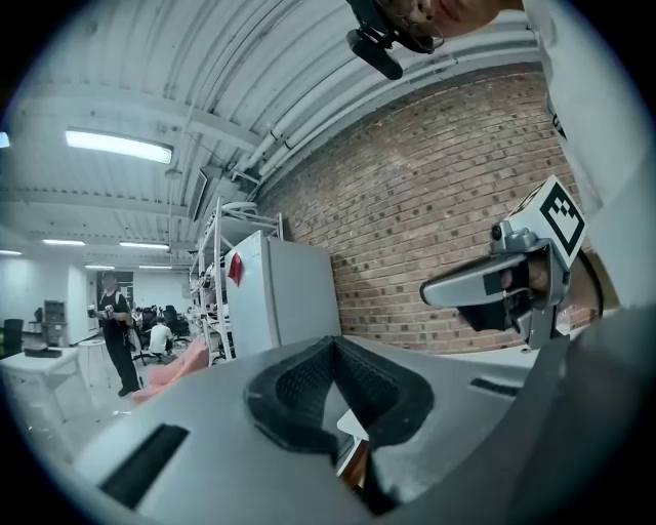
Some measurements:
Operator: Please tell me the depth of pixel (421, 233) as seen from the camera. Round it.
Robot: 79cm
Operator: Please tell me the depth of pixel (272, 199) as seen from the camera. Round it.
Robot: 177cm
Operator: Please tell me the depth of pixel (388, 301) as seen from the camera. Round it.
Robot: 90cm
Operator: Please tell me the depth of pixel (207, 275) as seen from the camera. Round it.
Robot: 104cm
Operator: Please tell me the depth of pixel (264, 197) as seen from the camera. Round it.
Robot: 189cm
